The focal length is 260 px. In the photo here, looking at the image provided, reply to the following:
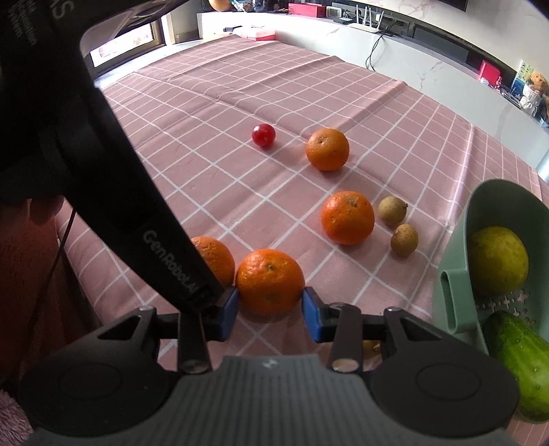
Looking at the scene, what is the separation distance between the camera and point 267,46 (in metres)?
0.533

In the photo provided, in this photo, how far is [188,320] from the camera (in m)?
0.082

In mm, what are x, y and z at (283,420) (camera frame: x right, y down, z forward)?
(2, 36, 39)

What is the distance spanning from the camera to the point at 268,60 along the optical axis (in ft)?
1.512

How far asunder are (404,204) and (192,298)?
0.197 metres

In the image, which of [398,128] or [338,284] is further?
[398,128]

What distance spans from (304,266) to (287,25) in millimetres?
1988

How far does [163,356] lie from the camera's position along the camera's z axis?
15.8cm

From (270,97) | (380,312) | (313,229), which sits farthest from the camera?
(270,97)

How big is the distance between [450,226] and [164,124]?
14.87 inches

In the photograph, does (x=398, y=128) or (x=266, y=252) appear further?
(x=398, y=128)

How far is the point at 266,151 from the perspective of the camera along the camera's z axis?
0.279 meters

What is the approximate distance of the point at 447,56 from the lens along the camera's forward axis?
3.627 ft

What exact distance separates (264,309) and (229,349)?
51mm

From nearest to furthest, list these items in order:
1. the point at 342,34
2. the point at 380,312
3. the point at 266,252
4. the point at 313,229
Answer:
the point at 266,252, the point at 380,312, the point at 313,229, the point at 342,34

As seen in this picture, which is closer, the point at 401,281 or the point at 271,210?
the point at 401,281

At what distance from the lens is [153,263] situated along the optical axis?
6.9cm

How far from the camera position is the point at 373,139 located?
11.63 inches

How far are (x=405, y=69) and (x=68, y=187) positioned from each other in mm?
1740

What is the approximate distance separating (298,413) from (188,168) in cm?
26.5

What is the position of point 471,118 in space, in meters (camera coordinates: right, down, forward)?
(1.209, -0.677, 1.089)

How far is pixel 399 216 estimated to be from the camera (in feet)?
0.677

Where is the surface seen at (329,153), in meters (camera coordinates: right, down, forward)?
(0.055, -0.074, 0.234)
